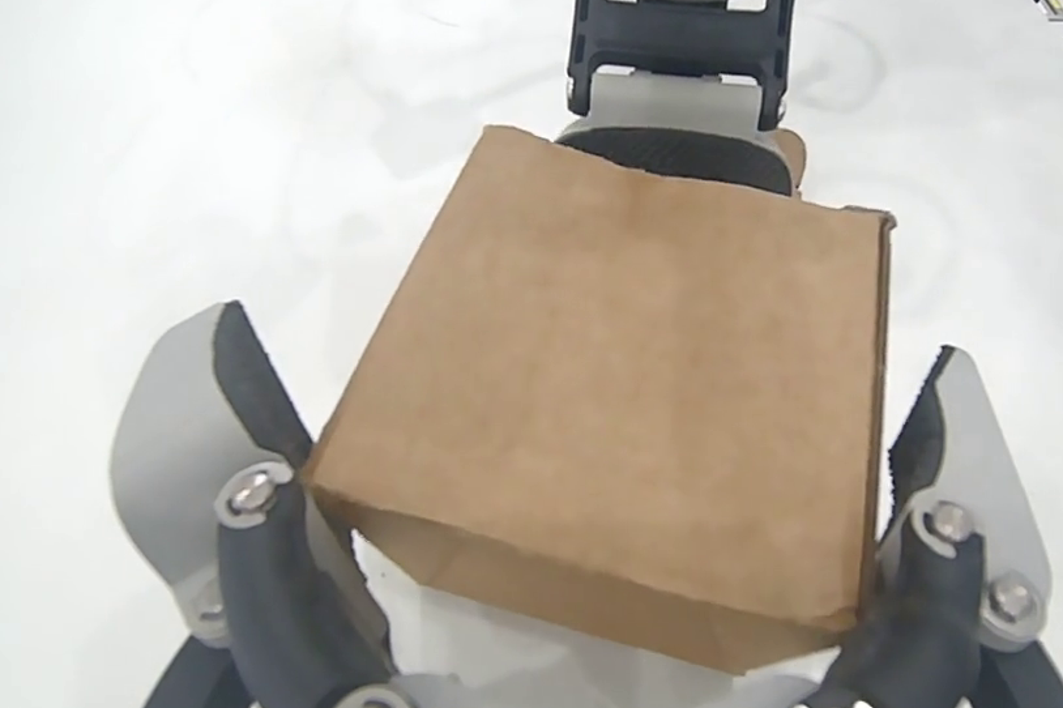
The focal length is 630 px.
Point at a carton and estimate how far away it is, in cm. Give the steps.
Location: (635, 391)
Edge pixels: (373, 334), (879, 460)
Size in pixels = √((879 − 373)² + (460 − 334)²) = 521 px
Actual size ≈ 8.4 cm
Distance = focal length × actual size ÷ size in pixels = 630 × 8.4 ÷ 521 = 10.2 cm
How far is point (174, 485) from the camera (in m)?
0.084
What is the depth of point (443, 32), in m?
0.281
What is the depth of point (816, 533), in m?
0.093
